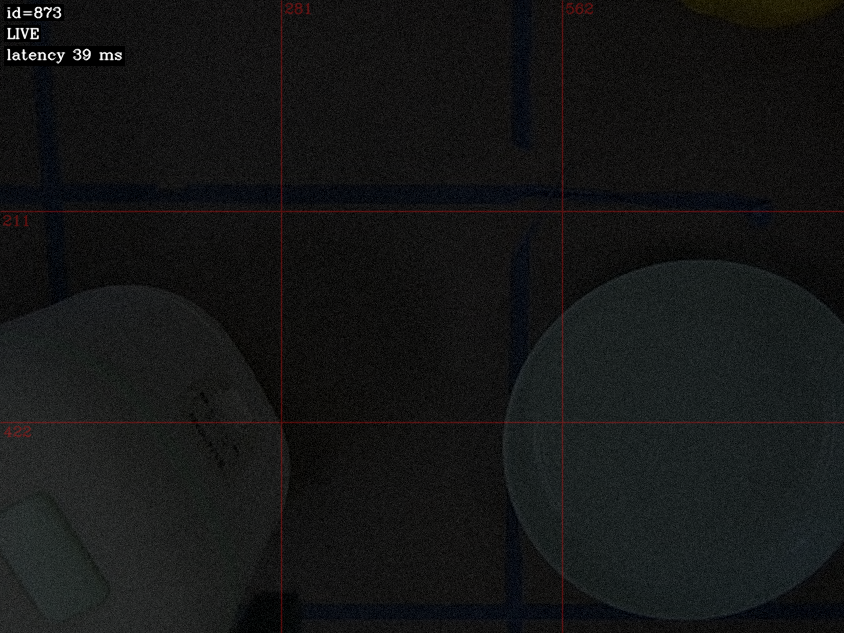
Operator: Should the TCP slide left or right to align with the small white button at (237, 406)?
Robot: Left.
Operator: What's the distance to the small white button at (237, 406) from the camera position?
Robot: 41.1 cm.
